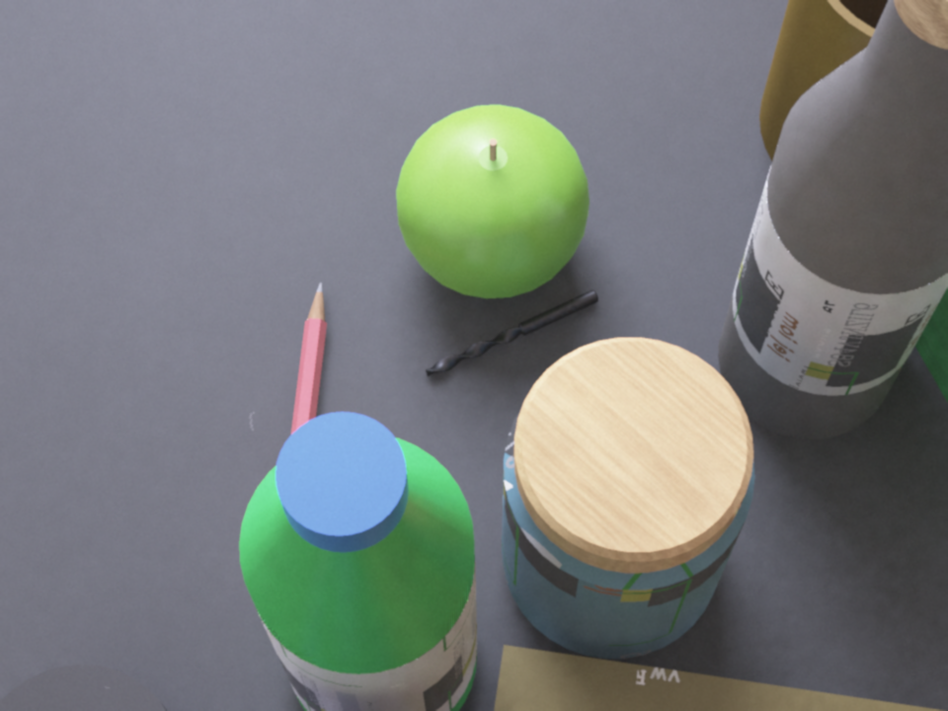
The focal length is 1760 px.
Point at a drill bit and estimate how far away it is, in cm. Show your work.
Position in the image: (516, 331)
Endpoints: (426, 373), (596, 295)
Size in pixels = sqrt((596 - 426)**2 + (373 - 295)**2) = 187 px
Actual size ~ 6.5 cm
Depth = focal length * actual size / size in pixels = 1760 * 6.5 / 187 = 61.2 cm
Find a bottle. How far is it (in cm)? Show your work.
Position in the image: (363, 570)
Endpoints: (240, 561), (474, 561)
Size in pixels = 474 - 240 = 234 px
Actual size ~ 5.9 cm
Depth = focal length * actual size / size in pixels = 1760 * 5.9 / 234 = 44.4 cm
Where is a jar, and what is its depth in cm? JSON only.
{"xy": [623, 496], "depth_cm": 47.6}
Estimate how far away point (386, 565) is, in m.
0.423
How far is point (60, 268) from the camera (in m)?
0.622
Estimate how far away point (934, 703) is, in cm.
55.9
